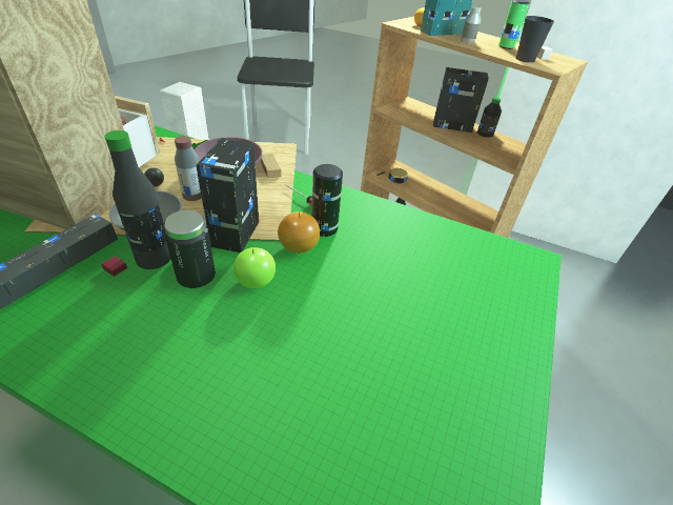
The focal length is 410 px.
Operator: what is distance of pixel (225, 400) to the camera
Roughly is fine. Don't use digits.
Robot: Fifty-four centimetres.
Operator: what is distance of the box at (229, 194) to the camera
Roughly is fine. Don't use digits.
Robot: Sixty-six centimetres.
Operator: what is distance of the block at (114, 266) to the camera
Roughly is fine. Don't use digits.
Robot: Sixty-eight centimetres.
